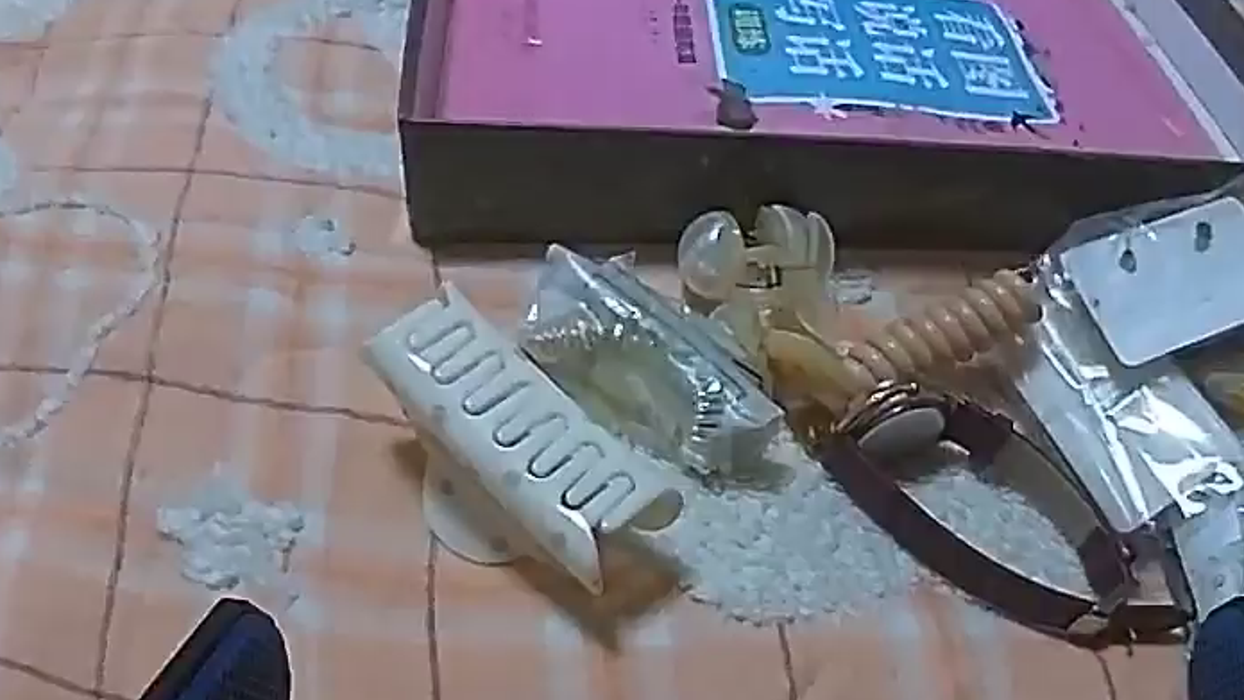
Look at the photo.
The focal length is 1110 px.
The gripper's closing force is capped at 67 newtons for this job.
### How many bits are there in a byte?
Eight bits

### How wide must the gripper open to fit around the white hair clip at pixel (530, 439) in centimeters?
Something like 2.8 cm.

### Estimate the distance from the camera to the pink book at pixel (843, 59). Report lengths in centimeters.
I'd say 38.5 cm.

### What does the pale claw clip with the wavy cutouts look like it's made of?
Plastic

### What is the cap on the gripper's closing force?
The closing force is capped at 67 newtons.

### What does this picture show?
It shows hair accessories, a watch and clear plastic packets on a patterned cloth in front of a pink-topped item with Chinese writing.

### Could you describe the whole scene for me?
A group of small accessories, including a pale hair clip, a watch and some clear plastic packets, lies on an orange and white plaid fabric. Behind them is a dark-sided box with a pink cover showing Chinese characters on a blue panel. Dark gripper tips poke in at the bottom corners.

